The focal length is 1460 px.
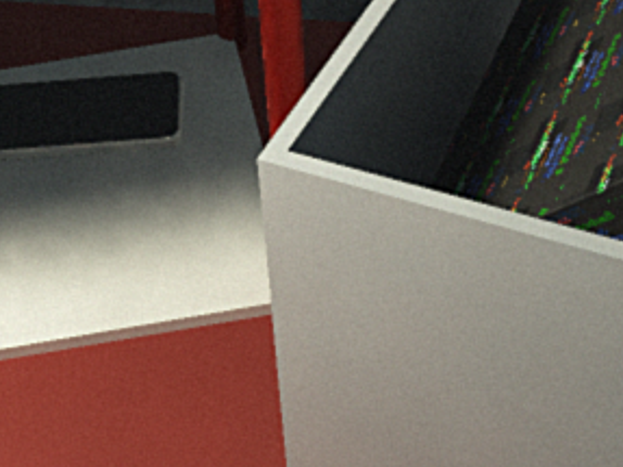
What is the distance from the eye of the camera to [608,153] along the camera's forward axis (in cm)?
55.4

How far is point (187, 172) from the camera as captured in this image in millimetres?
861

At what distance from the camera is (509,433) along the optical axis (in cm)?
58.8

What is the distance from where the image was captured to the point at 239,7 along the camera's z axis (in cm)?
93.8

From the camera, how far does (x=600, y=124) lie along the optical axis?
577 mm

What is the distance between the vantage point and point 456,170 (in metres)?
0.660

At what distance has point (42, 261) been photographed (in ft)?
2.665
